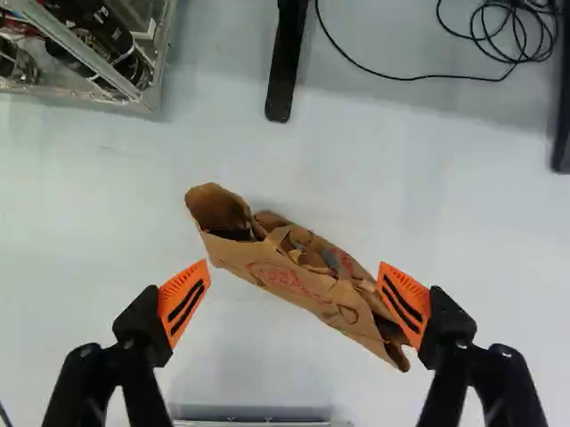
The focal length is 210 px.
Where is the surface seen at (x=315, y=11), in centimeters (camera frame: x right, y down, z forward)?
(5.9, -56.8, 55.4)

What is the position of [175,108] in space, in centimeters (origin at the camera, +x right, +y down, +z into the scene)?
(-30.6, -29.6, 54.4)

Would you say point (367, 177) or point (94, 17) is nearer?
point (94, 17)

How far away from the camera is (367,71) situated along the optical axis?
56.7 centimetres

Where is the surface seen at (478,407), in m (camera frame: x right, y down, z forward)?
(0.571, 0.569, 0.627)

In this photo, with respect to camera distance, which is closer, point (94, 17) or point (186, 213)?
point (94, 17)

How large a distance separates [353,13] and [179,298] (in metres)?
0.78

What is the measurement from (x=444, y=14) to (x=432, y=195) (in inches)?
20.27

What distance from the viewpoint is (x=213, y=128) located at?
551mm

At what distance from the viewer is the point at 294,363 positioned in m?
0.60

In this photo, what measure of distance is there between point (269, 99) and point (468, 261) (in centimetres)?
71.4

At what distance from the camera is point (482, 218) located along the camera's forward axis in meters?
0.60

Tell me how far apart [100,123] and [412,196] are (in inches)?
33.51

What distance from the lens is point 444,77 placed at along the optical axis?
0.58 m

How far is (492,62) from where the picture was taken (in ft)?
1.92

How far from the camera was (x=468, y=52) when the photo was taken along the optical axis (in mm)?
579

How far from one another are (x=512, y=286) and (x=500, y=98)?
21.72 inches

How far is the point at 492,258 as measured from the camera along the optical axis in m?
0.61

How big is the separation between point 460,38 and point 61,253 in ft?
4.05

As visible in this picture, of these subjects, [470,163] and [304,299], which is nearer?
[304,299]

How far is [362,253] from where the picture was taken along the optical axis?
0.59 metres
